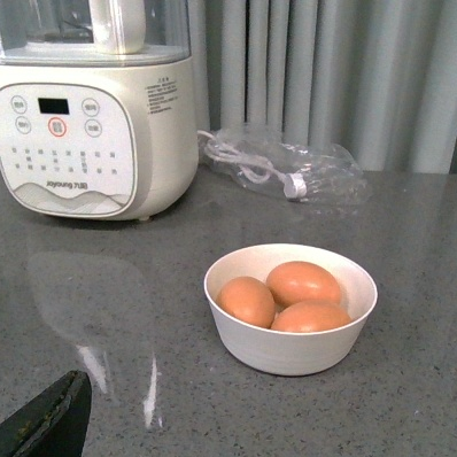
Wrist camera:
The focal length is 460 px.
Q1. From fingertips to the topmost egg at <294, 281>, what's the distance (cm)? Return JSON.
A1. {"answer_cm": 23.7}

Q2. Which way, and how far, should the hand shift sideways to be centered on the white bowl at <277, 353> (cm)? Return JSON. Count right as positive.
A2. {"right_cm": 2.0}

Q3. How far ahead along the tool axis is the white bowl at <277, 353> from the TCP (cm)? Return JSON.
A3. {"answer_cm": 14.7}

